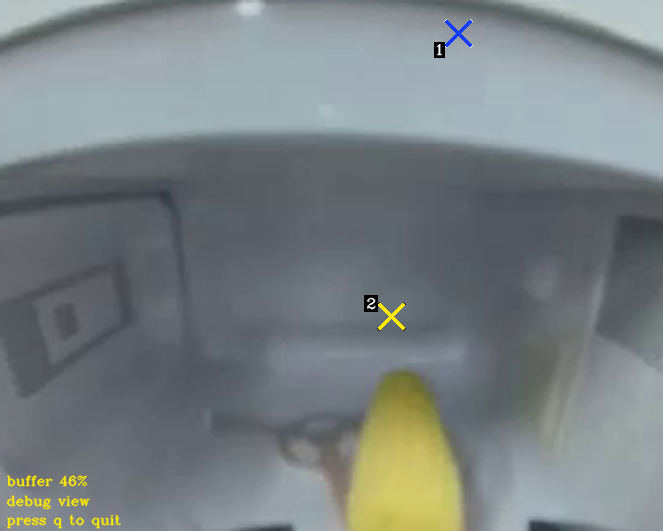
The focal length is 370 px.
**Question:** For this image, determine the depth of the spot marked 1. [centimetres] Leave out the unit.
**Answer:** 7.4

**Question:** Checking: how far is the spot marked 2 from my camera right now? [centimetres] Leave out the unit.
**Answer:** 35.2

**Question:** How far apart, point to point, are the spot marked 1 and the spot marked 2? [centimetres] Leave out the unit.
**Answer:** 29.7

